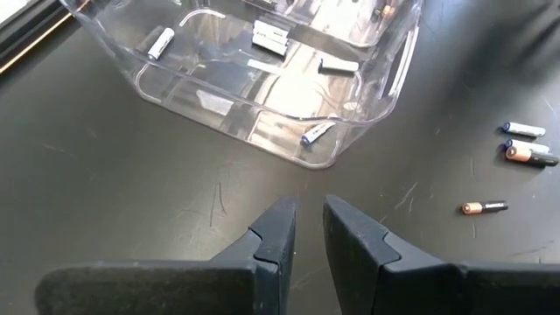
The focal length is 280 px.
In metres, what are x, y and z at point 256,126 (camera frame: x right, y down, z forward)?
(-0.026, -0.034, 0.284)

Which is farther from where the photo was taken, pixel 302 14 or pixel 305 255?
pixel 302 14

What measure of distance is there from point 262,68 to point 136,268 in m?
0.299

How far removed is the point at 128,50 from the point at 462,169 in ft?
1.074

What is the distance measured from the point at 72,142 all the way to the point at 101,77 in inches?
2.99

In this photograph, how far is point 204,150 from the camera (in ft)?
0.887

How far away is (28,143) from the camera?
0.257 m

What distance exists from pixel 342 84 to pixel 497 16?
27.5 centimetres

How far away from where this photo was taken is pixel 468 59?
0.355m

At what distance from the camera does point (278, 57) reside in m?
0.321

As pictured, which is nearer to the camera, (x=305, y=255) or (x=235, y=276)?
(x=235, y=276)

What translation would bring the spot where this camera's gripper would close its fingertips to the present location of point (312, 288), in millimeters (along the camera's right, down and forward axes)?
(15, 85, 121)

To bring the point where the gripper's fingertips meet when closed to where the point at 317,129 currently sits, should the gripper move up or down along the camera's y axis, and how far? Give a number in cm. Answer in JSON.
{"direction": "up", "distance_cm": 5.1}

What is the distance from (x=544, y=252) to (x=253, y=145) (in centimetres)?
29.0

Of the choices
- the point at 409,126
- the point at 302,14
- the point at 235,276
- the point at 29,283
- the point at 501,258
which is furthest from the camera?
the point at 302,14

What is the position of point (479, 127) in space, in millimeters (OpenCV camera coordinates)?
(219, -37, 313)

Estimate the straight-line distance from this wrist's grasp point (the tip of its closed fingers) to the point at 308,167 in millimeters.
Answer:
165

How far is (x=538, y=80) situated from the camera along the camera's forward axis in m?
0.351

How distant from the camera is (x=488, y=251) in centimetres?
25.6

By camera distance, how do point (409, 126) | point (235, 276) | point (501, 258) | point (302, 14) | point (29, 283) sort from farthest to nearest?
1. point (302, 14)
2. point (409, 126)
3. point (501, 258)
4. point (29, 283)
5. point (235, 276)

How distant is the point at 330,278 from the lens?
23.5 cm

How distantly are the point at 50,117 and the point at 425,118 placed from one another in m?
0.383

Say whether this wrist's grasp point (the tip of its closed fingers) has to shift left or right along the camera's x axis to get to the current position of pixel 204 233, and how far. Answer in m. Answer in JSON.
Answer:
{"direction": "left", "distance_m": 0.077}

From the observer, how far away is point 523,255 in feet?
0.846

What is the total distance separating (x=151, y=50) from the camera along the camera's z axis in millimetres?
297

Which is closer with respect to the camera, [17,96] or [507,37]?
[17,96]

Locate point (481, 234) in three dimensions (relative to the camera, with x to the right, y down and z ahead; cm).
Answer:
(18.6, 6.9, 26.2)
